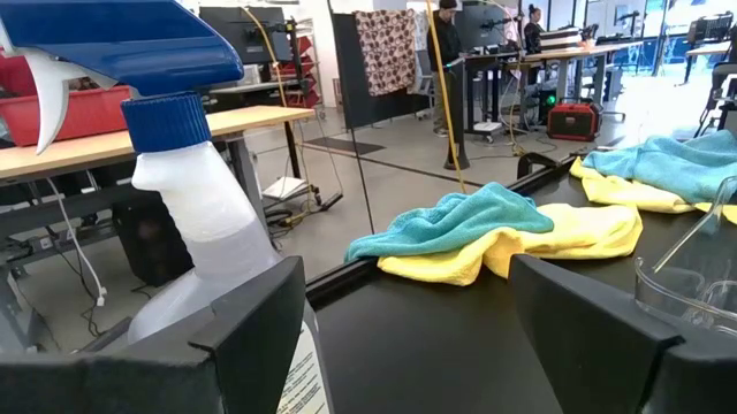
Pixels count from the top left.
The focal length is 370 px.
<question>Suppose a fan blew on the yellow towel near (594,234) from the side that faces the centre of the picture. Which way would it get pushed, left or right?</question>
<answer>Right.</answer>
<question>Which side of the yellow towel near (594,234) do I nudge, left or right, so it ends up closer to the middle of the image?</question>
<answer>Right.</answer>
